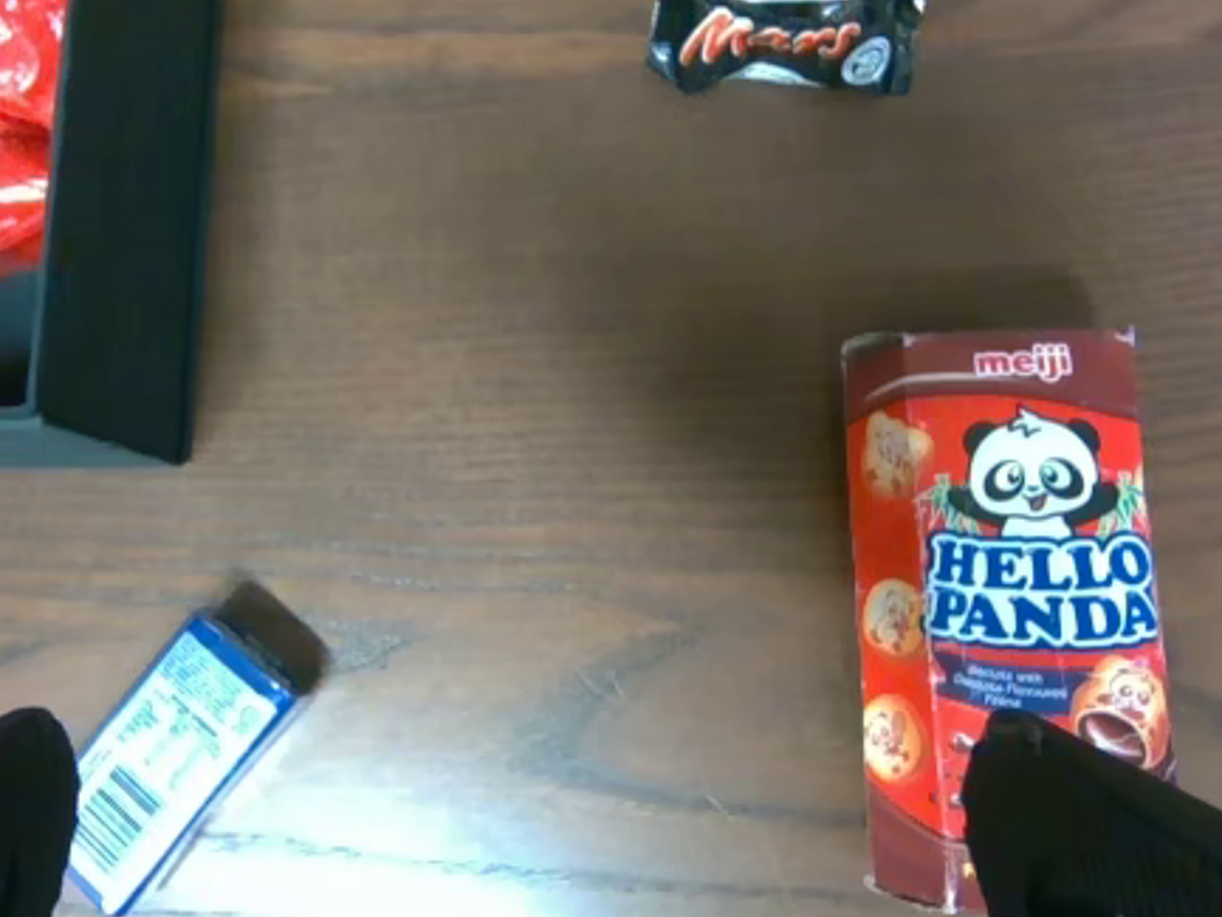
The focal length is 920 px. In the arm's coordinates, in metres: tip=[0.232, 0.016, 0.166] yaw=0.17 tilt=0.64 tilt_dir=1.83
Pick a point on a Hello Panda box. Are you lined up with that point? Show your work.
Hello Panda box: at (991, 413)
Going straight down, the gripper lands at: (561, 689)
Offset right in the image ≈ 0.110 m
Offset up in the image ≈ 0.070 m
Image right, in the arm's axes = (cos(yaw), sin(yaw)) = (cos(0.17), sin(0.17)) = (0.986, 0.169)
Image up, in the arm's axes = (-sin(yaw), cos(yaw)) = (-0.169, 0.986)
Move = offset right · image right + offset up · image up = 0.110 · (0.986, 0.169) + 0.070 · (-0.169, 0.986) = (0.097, 0.088) m
Goal = tip + move = (0.232, 0.016) + (0.097, 0.088) = (0.329, 0.104) m
Length of the move = √(0.097² + 0.088²) = 0.131 m
Lined up (within 0.02 m)? 0.131 ≥ 0.02, so no
